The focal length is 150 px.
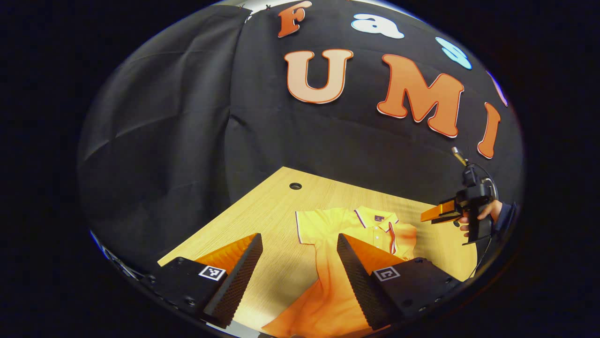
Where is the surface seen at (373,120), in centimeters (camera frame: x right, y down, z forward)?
(29.7, -23.5, 51.4)

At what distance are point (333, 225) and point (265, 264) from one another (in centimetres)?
25.8

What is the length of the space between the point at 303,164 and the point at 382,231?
0.513 metres

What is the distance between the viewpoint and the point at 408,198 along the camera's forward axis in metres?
0.593

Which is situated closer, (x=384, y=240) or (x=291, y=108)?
(x=384, y=240)

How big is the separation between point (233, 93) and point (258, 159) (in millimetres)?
455

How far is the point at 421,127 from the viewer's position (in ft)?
1.409

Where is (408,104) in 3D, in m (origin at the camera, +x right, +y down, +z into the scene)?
(0.416, -0.292, 0.399)

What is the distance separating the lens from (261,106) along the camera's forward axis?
2.197 feet

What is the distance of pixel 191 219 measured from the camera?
608 millimetres

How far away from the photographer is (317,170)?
2.446 ft

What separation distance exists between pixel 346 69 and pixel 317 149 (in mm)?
440

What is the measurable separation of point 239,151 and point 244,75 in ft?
1.573

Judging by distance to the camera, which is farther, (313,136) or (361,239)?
(313,136)

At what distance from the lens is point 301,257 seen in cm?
33.2

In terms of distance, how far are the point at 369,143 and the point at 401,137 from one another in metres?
0.148

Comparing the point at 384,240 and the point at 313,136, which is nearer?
the point at 384,240

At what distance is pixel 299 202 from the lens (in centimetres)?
57.1

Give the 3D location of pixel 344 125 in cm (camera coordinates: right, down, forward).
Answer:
(18.9, -22.4, 58.5)

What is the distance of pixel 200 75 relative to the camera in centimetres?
43.9

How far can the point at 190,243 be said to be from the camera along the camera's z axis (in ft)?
0.975
